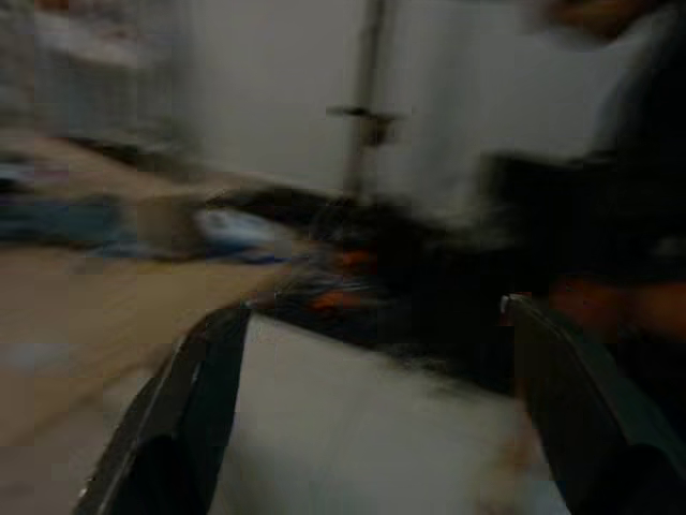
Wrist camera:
Q1. At what distance from the camera does the surface at (215, 365) appear?
A1. Somewhere near 8.2 centimeters.

Q2. Depth to the surface at (547, 326), please.
A2. It's 9.0 centimeters away.

Q3. What depth does the camera see the surface at (570, 325) at?
A3. Maybe 8.6 centimeters.

Q4. Depth reading at the surface at (580, 352)?
A4. Roughly 7.9 centimeters from the viewpoint.

Q5. If I'm looking through this camera, how far away is the surface at (562, 442)?
A5. Around 7.9 centimeters.

